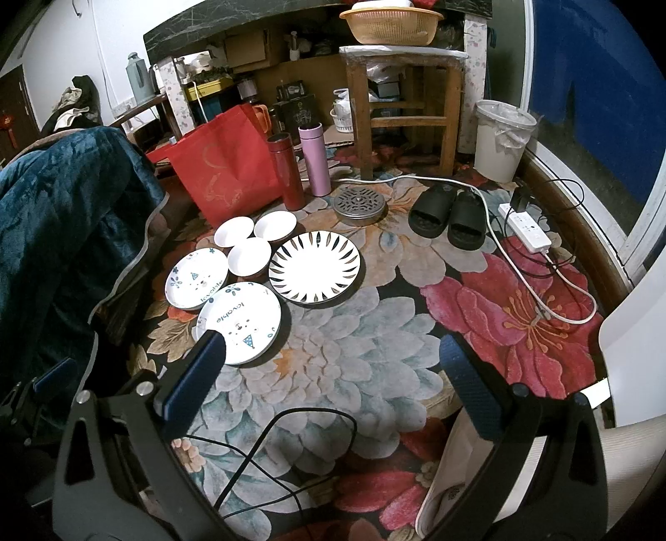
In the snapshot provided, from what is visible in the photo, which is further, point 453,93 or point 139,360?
point 453,93

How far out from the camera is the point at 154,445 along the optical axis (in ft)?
0.146

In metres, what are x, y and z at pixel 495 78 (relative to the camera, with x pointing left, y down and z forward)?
(-0.734, -0.821, 0.710)

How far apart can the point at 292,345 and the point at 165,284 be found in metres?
0.416

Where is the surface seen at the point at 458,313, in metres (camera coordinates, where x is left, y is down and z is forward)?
(-0.257, 0.094, 0.453)

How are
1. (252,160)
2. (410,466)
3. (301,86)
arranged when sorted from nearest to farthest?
(410,466) < (252,160) < (301,86)

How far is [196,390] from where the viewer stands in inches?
3.15

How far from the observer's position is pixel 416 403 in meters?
0.358

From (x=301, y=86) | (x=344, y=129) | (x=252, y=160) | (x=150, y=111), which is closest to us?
(x=252, y=160)

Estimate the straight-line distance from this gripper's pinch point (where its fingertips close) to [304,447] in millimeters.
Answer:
331

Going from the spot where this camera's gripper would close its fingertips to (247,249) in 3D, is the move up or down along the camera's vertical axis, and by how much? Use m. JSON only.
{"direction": "up", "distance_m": 0.076}

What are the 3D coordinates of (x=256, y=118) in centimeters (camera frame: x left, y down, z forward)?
(21.2, -42.9, 63.7)

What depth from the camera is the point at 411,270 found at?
1.765 feet

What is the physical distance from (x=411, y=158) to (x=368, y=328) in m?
0.685

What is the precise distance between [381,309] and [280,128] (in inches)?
34.54

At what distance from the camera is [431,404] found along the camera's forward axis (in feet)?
1.153

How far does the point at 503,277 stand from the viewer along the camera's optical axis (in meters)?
0.486

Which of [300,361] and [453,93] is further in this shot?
[453,93]

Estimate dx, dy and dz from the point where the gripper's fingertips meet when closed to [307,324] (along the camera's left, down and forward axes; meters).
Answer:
(0.043, 0.078, 0.357)

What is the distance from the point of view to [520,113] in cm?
56.5

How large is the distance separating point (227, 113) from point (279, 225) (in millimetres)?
338

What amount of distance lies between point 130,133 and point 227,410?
164.6 cm

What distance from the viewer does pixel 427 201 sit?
60.7cm

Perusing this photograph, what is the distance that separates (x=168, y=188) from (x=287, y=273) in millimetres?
876

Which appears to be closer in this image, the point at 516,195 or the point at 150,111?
the point at 516,195

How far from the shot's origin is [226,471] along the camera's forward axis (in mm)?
304

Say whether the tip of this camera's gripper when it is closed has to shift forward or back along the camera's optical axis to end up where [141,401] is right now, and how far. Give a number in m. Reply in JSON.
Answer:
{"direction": "back", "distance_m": 0.069}
